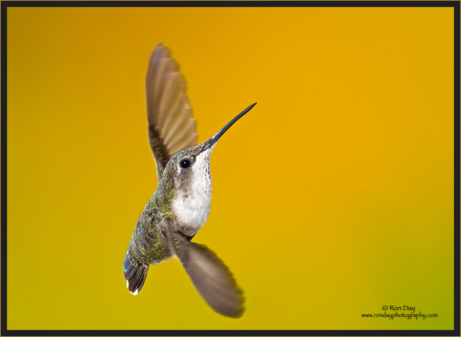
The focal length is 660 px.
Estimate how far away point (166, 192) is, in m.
0.200
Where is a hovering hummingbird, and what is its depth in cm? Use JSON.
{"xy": [179, 193], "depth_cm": 19.7}
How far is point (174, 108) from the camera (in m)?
0.218
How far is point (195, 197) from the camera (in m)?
0.194
